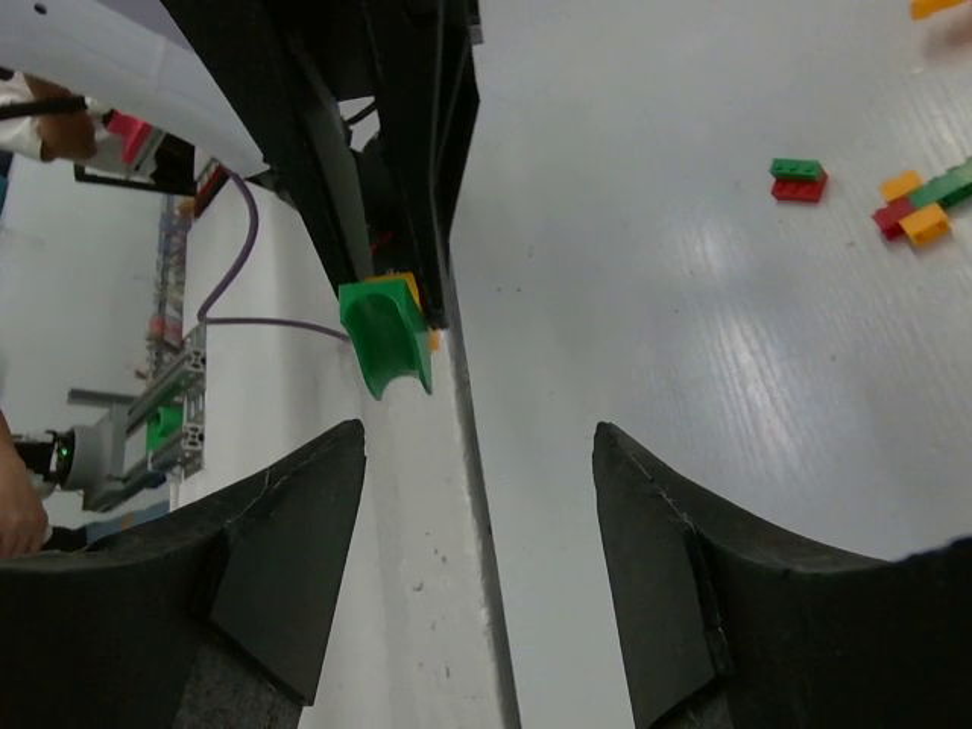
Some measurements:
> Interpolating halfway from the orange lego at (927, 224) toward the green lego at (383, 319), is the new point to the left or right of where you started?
left
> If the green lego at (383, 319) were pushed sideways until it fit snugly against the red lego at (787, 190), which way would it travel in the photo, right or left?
right
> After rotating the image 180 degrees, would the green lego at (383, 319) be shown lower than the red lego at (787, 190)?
no
